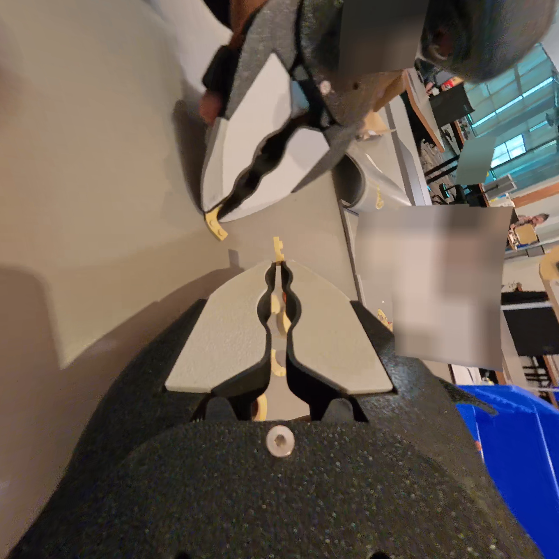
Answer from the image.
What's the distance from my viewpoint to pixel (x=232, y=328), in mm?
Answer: 82
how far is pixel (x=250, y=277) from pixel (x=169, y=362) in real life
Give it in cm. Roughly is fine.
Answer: 5
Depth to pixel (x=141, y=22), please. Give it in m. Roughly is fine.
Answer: 0.18
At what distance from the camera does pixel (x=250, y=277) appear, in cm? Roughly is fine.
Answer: 11
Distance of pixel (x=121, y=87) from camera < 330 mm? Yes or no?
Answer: Yes
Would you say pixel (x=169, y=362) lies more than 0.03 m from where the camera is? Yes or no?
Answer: Yes
